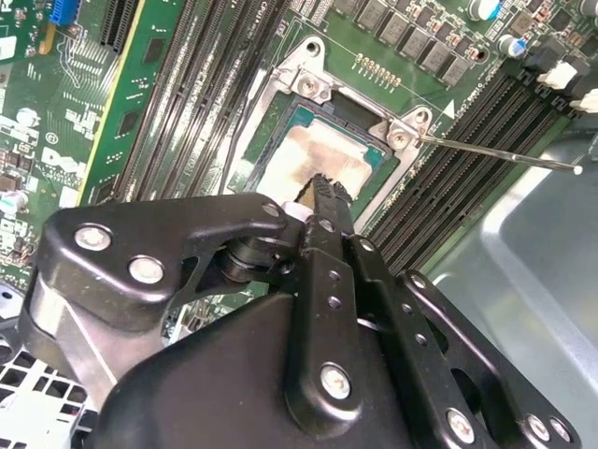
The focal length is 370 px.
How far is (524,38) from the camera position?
0.146m

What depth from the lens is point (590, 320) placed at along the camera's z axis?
0.432ft

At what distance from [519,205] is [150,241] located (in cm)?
17.5

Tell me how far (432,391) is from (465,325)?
44 mm

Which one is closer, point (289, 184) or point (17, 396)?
point (289, 184)

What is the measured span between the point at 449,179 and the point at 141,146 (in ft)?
0.470

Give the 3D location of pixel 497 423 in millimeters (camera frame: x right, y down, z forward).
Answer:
(47, 47, 85)

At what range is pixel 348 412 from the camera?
5.8cm

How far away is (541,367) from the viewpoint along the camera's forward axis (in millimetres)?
139

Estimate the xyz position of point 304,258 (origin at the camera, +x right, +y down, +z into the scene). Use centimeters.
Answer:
(0.2, 0.9, 9.7)

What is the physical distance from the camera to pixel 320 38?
144 millimetres

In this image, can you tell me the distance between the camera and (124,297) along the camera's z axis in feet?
0.206

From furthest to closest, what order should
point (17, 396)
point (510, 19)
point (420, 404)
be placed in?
point (17, 396)
point (510, 19)
point (420, 404)

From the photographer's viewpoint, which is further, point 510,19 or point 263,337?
point 510,19

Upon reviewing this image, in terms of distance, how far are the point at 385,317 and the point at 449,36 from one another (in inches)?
4.63

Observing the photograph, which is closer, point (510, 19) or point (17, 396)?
point (510, 19)

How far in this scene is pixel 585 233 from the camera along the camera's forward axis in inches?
5.81

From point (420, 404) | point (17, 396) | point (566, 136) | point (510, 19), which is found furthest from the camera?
point (17, 396)

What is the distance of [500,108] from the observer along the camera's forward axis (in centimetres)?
16.1

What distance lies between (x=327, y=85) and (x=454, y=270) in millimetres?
118

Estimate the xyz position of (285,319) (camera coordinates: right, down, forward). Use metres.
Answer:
(-0.002, 0.020, 0.078)

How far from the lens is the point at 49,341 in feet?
0.225

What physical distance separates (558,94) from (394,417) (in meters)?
0.148
